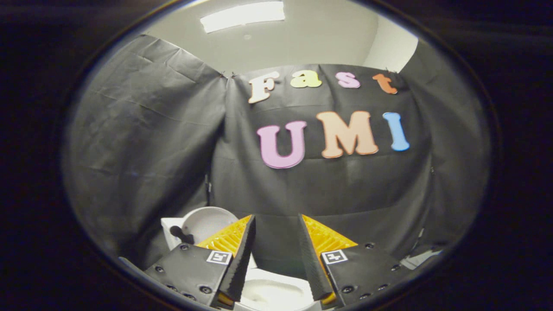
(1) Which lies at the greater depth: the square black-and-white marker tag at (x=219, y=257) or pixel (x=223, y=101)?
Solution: pixel (x=223, y=101)
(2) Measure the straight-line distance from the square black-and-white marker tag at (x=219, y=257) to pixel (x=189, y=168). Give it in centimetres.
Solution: I get 78.5 centimetres.
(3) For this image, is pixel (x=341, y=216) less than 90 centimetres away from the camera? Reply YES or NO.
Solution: YES
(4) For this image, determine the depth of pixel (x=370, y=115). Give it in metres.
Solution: 0.696 metres.
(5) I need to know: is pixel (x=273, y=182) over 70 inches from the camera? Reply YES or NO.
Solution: NO
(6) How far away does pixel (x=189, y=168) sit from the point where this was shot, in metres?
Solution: The depth is 0.683 metres.
